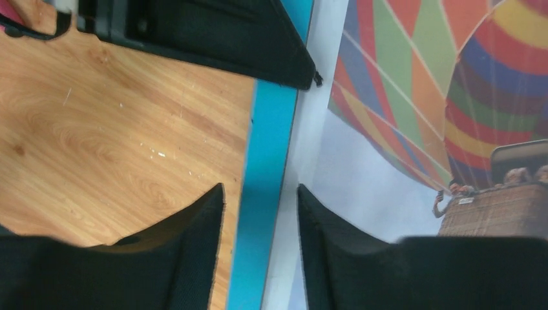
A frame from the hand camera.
- more remote of the surface at column 55, row 220 and the surface at column 464, row 32: surface at column 55, row 220
- dist the surface at column 494, row 219 to the surface at column 348, row 228 (meters): 0.155
- z offset the surface at column 20, row 55 from the surface at column 165, row 19 (meters): 0.212
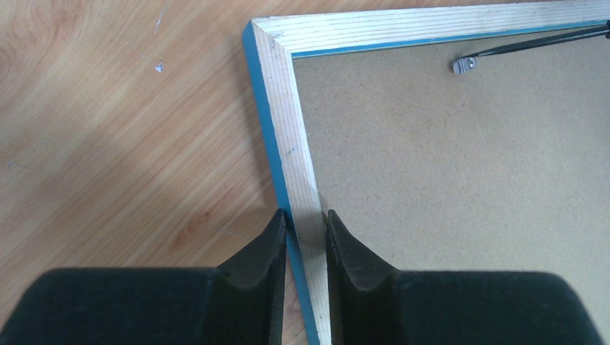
- dist the surface at column 29, row 127 to the surface at column 26, row 269 (meters): 0.053
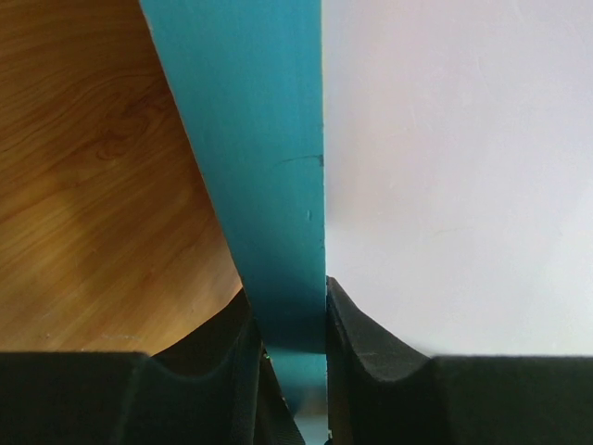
- dist the surface at column 166, row 290 to the surface at column 207, row 332 (meters): 0.233
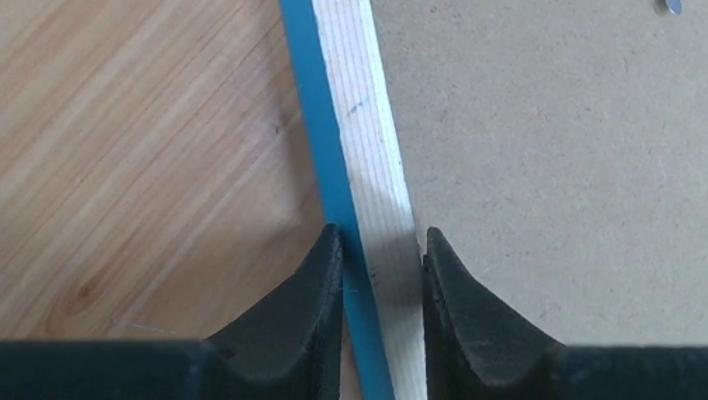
- dist the surface at column 510, row 32 to the surface at column 23, row 385 (meters): 0.155
